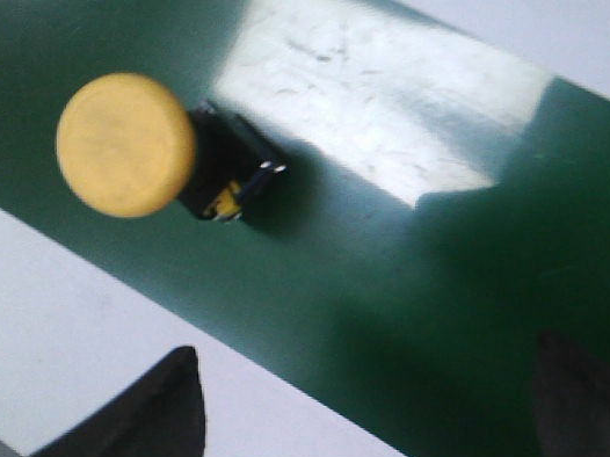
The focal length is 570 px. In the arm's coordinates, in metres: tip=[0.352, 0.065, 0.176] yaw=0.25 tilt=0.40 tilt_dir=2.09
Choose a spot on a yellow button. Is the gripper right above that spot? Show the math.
Yellow button: at (124, 136)
Where the gripper would land: (402, 323)
Offset right in the picture ≈ -0.064 m
Offset up in the picture ≈ 0.057 m
Picture right, in the arm's axes = (cos(yaw), sin(yaw)) = (cos(0.25), sin(0.25)) = (0.969, 0.247)
Picture up, in the arm's axes = (-sin(yaw), cos(yaw)) = (-0.247, 0.969)
Move = offset right × picture right + offset up × picture up = -0.064 × (0.969, 0.247) + 0.057 × (-0.247, 0.969) = (-0.076, 0.039) m
Goal = tip + move = (0.352, 0.065) + (-0.076, 0.039) = (0.276, 0.104) m
Length of the move = √((-0.076)² + 0.039²) = 0.085 m
Lined up (within 0.02 m)? 0.085 ≥ 0.02, so no
